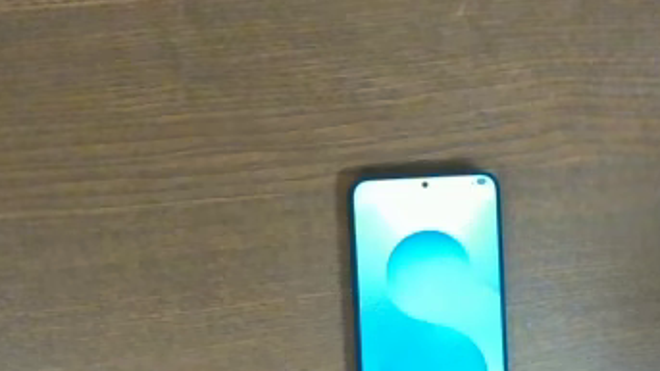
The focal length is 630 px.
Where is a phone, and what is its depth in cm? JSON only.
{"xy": [428, 229], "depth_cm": 31.1}
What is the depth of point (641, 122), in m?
0.33
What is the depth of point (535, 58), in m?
0.33
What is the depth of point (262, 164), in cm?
31.7
